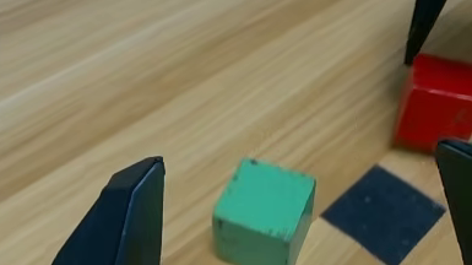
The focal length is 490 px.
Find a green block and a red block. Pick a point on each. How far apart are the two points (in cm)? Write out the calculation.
Green block: pixel (261, 218), depth: about 22.1 cm
Red block: pixel (444, 96), depth: about 26.3 cm
Difference in the image plane: about 11.7 cm
Depth difference = 26.3 - 22.1 = 4.2 cm
Total distance = sqrt(difference in the image plane^2 + depth difference^2) = sqrt(11.7^2 + 4.2^2) = 12.4 cm
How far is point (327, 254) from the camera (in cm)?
25.1
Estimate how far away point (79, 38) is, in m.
0.40
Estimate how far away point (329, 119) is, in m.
0.33
